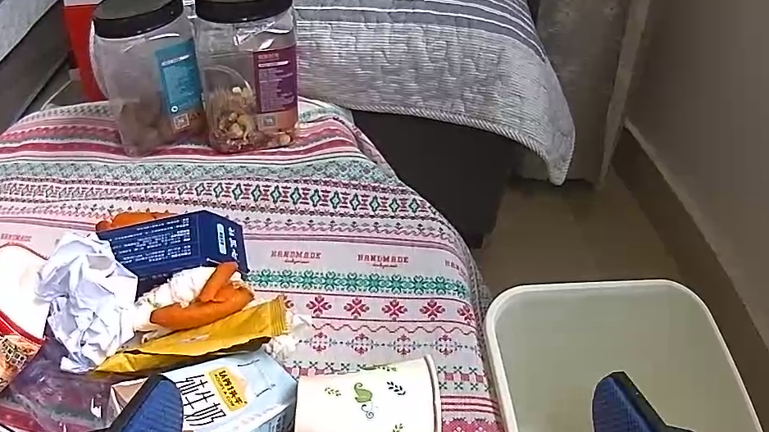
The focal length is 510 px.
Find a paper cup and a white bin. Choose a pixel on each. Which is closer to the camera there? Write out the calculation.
Paper cup: at (370, 424), depth ≈ 26.5 cm
White bin: at (552, 339), depth ≈ 43.1 cm
Compare the depths: 26.5 < 43.1
Closer to the camera: paper cup
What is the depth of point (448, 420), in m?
0.317
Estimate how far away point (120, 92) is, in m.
0.423
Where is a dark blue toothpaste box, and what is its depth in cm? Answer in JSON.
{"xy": [201, 239], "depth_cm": 36.2}
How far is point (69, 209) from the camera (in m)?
0.411
